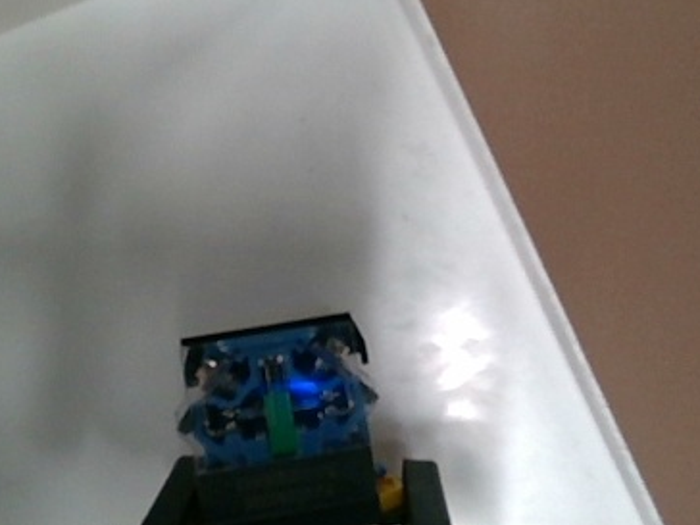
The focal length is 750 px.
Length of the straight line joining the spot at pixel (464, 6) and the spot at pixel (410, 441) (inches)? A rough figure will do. 11
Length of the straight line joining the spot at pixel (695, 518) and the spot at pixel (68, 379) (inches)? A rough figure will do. 13
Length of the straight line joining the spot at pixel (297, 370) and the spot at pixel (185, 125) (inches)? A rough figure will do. 3
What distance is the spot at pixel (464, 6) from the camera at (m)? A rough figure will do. 0.40
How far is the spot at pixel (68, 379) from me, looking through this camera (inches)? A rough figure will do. 7
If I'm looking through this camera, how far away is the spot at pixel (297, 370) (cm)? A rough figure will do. 15
